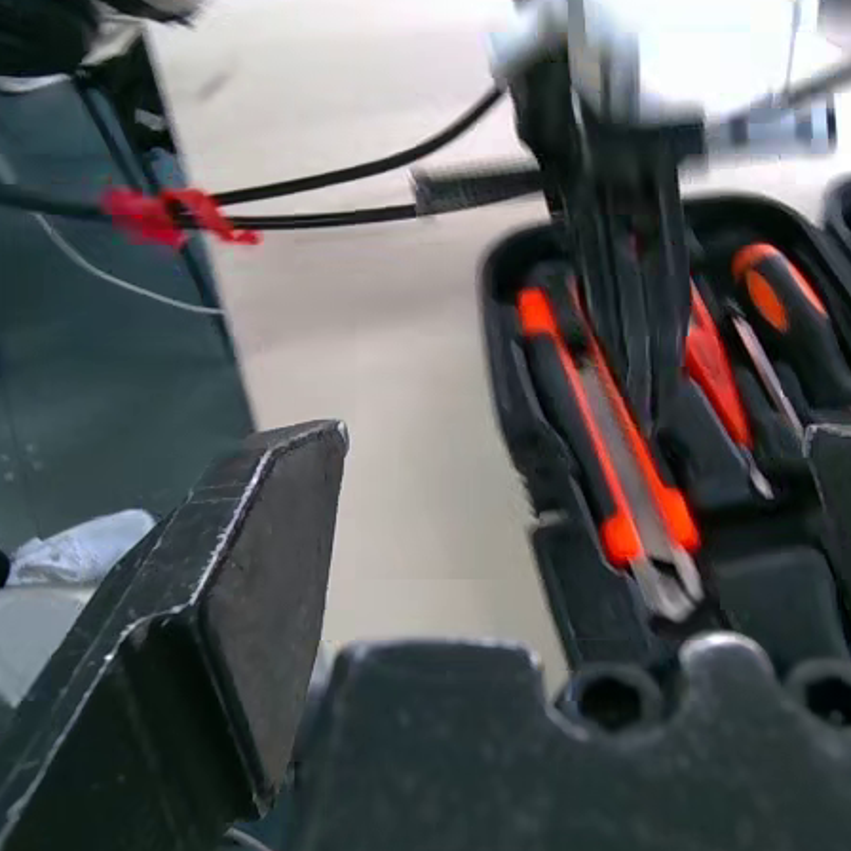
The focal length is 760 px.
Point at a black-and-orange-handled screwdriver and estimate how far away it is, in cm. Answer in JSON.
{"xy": [789, 314], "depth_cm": 27.2}
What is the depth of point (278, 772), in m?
0.07
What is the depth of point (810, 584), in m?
0.21
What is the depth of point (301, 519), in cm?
8.2
